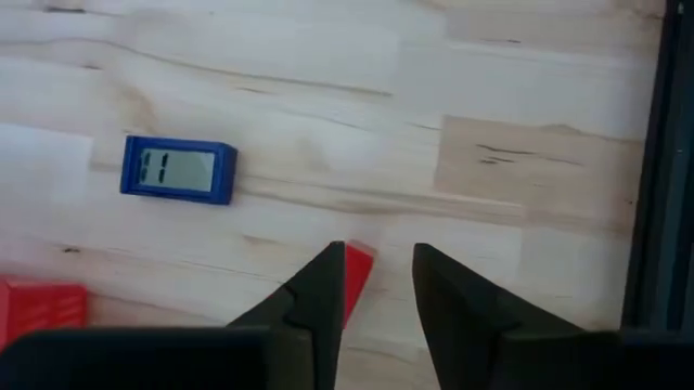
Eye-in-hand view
Q: Camera distance of the blue rectangle at column 179, row 171?
A: About 20.5 centimetres
Q: So how far is the surface at column 277, row 121 from the surface at column 411, row 187?
A: About 8.9 centimetres
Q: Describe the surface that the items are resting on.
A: The items are on a light-colored wooden surface with visible grain and some darker knots.
Q: what's the real distance the blue rectangle at column 179, row 171 to the surface at column 528, row 204
A: About 19.9 centimetres
Q: From the camera's point of view, is the surface at column 382, row 189 more than 29 centimetres away? Reply YES or NO.
A: NO
